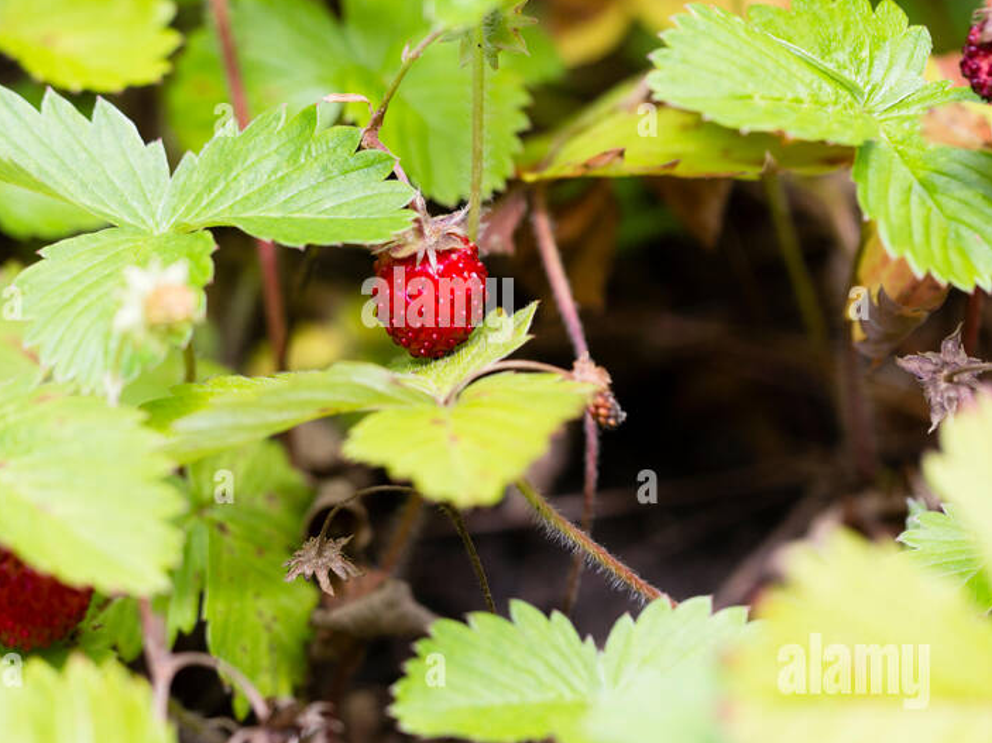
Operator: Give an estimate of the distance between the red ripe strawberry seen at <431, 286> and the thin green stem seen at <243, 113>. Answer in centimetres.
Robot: 6.1 centimetres
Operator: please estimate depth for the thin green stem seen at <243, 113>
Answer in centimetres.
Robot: 24.1 centimetres
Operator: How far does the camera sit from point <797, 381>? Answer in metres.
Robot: 0.282 metres
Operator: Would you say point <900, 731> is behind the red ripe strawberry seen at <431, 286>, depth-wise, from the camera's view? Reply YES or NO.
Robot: NO
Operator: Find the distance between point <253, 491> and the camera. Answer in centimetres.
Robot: 21.5 centimetres
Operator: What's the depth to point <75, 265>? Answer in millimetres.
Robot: 188 millimetres
